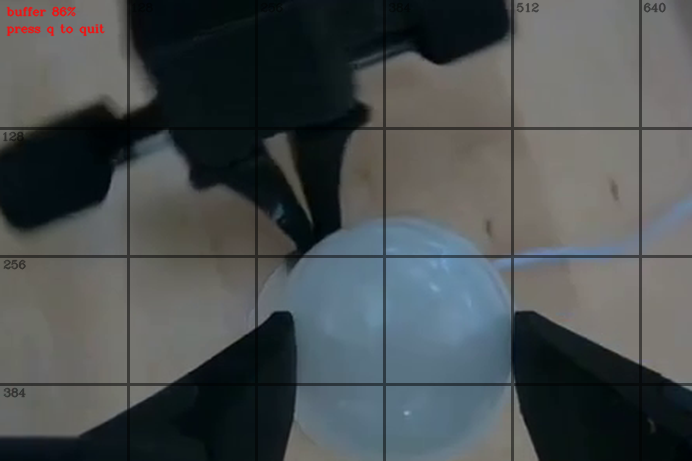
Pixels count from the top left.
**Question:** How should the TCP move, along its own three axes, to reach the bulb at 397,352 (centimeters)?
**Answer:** 0.1 cm left / 0.5 cm down / 0.1 cm back

